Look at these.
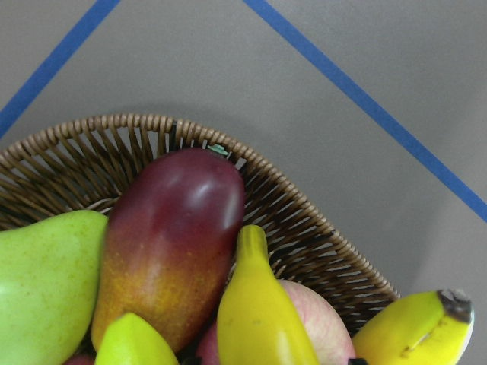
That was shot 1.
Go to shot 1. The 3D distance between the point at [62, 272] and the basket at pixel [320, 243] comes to 13.2 centimeters.
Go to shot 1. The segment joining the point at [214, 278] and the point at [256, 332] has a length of 4.8 centimeters.
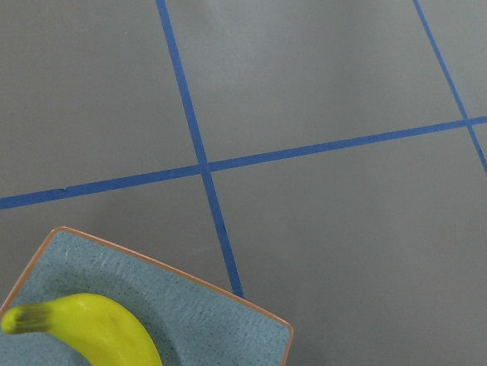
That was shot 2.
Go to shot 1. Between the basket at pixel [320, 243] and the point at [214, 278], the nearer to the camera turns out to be the point at [214, 278].
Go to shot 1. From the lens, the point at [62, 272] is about 15.8 centimeters away.
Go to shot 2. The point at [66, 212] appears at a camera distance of 34.7 centimeters.
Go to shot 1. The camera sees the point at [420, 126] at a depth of 24.2 centimeters.
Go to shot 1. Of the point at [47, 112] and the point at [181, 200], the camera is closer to the point at [181, 200].
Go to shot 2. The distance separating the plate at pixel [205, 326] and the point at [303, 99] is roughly 28.9 centimeters.
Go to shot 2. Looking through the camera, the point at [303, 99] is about 46.9 centimeters away.
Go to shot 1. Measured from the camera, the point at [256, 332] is 12.0 centimeters away.
